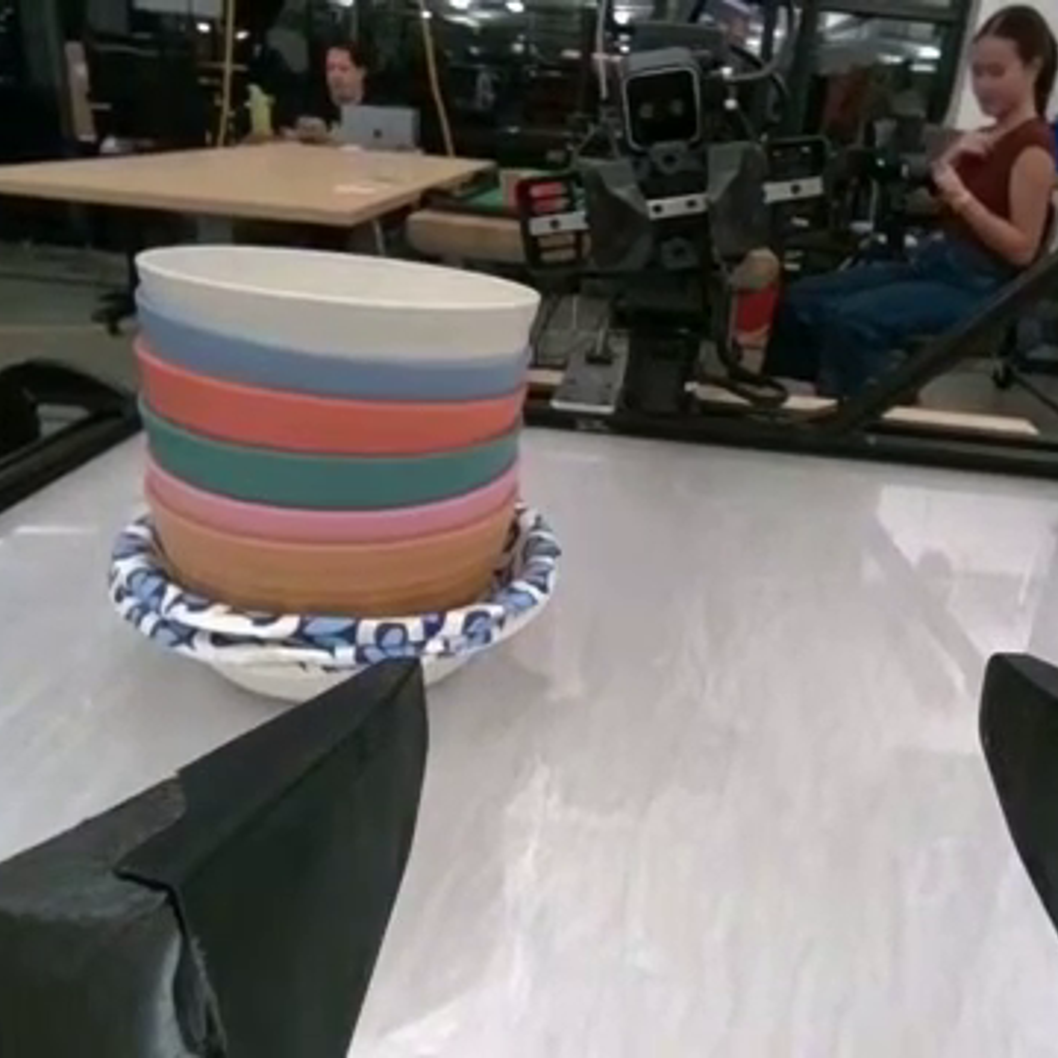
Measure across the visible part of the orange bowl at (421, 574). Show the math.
Actual span ≈ 13.4 cm
Opposite edges: (164, 551), (496, 562)
Span in pixels = √((496 - 164)² + (562 - 551)²) = 332 px
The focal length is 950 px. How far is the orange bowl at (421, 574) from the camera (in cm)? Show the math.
Depth = focal length × actual span / span in pixels = 950 × 13.4 / 332 = 38.3 cm
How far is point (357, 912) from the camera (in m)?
0.085
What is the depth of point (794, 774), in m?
0.389
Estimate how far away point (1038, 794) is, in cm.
9.4
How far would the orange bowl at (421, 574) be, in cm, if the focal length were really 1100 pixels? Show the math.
Depth = focal length × actual span / span in pixels = 1100 × 13.4 / 332 = 44.4 cm
